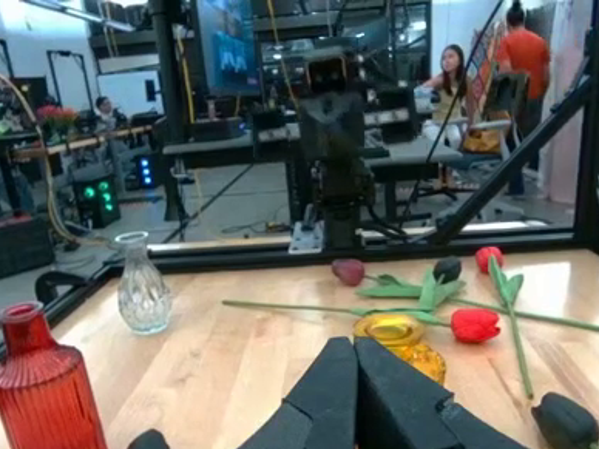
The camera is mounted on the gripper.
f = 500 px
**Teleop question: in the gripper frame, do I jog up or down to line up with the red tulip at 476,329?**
Move down.

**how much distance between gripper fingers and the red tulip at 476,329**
Around 40.7 centimeters to the red tulip at 476,329.

